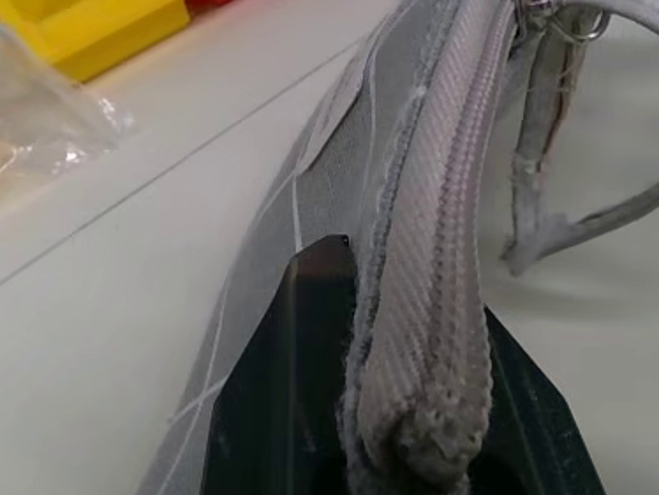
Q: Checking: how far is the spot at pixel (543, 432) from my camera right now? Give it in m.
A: The camera is 0.064 m from the spot at pixel (543, 432).
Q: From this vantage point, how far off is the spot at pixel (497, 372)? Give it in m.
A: 0.068 m, roughly.
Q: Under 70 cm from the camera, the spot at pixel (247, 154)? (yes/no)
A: yes
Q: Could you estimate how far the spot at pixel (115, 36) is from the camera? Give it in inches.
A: I'd say 16.0 in.
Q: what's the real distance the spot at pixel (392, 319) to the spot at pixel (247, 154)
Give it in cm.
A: It's about 22.8 cm.
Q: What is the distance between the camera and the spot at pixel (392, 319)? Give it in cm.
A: About 6.3 cm from the camera.
